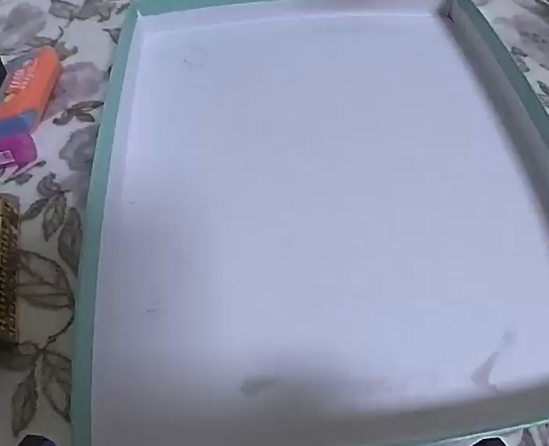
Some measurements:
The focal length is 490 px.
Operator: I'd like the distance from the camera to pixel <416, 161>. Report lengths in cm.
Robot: 24.7
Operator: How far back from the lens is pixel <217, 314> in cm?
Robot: 20.4
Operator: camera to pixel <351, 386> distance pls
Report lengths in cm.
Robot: 18.3
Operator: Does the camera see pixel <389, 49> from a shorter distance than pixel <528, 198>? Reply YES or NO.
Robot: NO
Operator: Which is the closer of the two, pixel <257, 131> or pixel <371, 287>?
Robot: pixel <371, 287>
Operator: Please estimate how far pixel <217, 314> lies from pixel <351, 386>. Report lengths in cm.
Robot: 6.4
